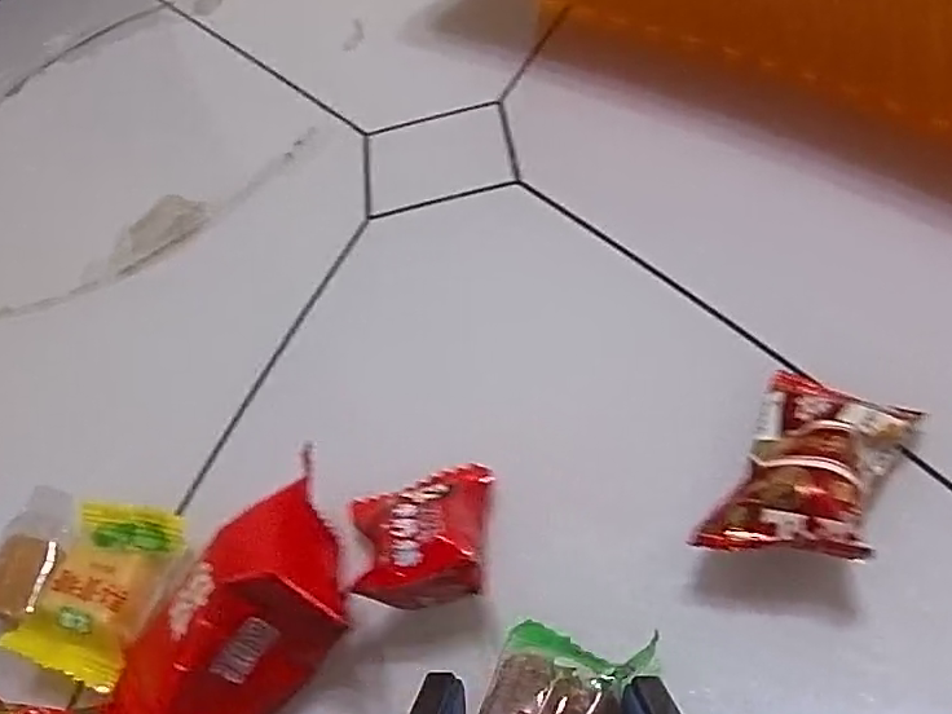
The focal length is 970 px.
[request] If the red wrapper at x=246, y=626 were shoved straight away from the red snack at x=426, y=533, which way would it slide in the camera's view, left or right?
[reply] left
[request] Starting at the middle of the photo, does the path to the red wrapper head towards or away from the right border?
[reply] away from
